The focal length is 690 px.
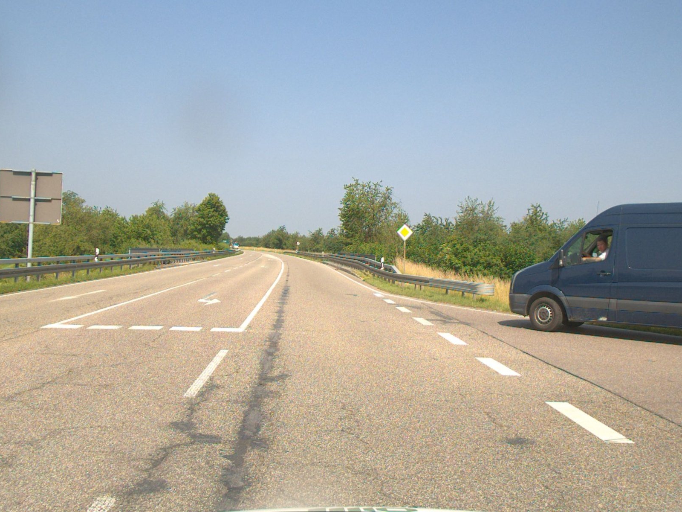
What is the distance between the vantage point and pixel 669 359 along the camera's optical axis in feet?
32.8

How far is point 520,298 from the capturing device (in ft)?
48.6

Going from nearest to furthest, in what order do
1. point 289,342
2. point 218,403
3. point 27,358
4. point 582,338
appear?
point 218,403 < point 27,358 < point 289,342 < point 582,338

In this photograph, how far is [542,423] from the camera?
609cm

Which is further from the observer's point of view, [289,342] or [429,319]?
[429,319]

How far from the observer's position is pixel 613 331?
13.5 metres

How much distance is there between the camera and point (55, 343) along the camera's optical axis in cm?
980

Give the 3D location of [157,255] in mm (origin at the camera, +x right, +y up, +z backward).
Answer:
(-12086, 22, -44906)

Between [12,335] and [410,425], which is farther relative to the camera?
[12,335]

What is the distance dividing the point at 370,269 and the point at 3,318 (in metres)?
26.9

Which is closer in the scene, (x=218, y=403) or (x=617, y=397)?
(x=218, y=403)

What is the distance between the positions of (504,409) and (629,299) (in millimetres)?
7972

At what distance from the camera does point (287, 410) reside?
6.38 metres

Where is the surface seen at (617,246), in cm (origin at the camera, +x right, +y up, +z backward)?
(544, 17, -1368)

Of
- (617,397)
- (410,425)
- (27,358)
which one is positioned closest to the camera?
(410,425)

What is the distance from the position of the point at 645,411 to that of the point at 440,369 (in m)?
2.56

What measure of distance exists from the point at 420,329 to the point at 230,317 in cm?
376

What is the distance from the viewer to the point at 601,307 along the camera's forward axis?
13828 mm

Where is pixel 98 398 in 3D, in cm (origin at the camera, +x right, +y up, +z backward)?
(-229, -128, -645)

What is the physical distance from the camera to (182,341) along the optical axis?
1018cm

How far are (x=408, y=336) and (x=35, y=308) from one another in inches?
323

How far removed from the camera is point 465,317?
1509cm

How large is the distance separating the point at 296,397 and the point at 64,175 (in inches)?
942
